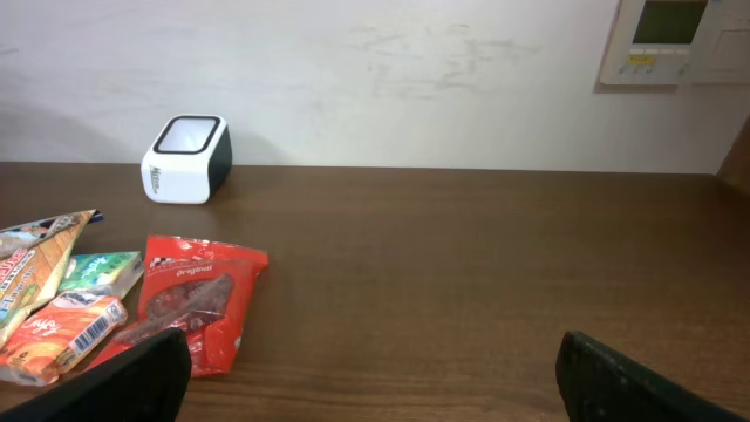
Input: Give me the signed offset of the orange pack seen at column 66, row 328 from the camera along each of the axes x right, y up, z backward, in inches.
Output: (-8.9, -3.5, -11.0)
Input: In the camera frame (x right, y up, z backward), what are the coordinates of the barcode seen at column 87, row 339 if the origin is placed at the point where the gripper's fingertips meet? Use inches.
Output: (-8.4, -2.5, -7.4)
